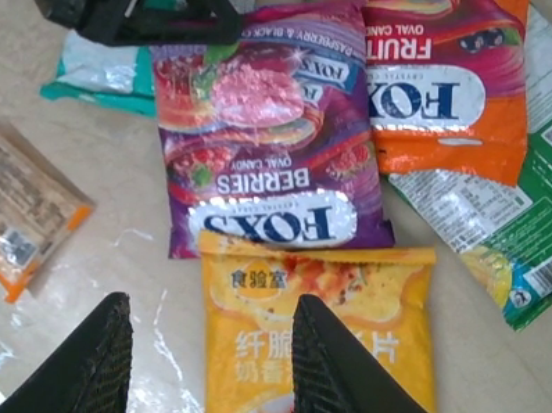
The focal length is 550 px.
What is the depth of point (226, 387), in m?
0.312
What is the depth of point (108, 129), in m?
0.372
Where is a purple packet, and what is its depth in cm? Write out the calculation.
Pixel: (268, 135)
Endpoints: (261, 8), (281, 244)
Size in pixels = √((281 − 261)² + (244 − 8)²) = 237 px
Actual size ≈ 13.4 cm
Distance from the camera = focal length × actual size ÷ size in pixels = 550 × 13.4 ÷ 237 = 31.1 cm
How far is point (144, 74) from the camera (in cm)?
34.4
